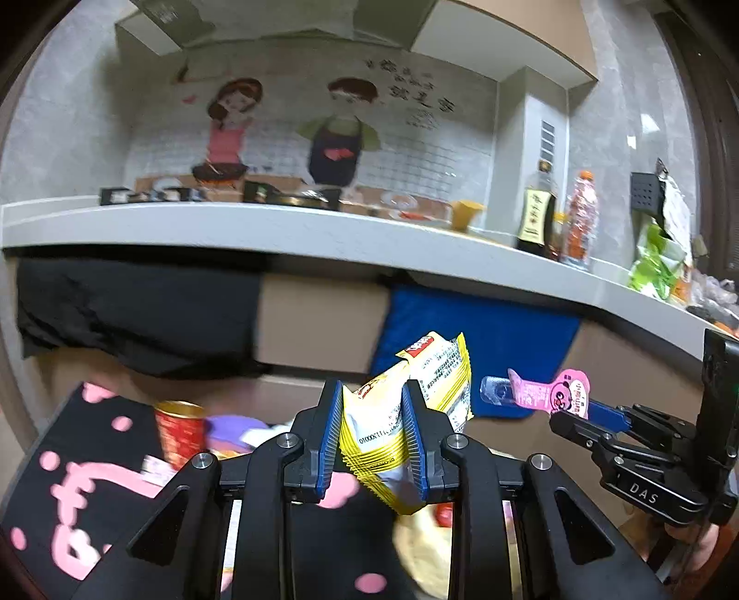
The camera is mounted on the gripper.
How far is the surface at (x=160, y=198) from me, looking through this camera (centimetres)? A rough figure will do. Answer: 74 centimetres.
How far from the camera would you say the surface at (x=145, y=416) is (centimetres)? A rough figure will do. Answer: 34 centimetres.
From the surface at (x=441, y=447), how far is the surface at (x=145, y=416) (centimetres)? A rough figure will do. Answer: 50 centimetres.
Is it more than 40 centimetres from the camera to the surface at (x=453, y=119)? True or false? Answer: True.
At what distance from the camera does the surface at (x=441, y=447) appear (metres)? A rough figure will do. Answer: 0.07 metres.
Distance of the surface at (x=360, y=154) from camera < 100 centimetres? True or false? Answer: True.
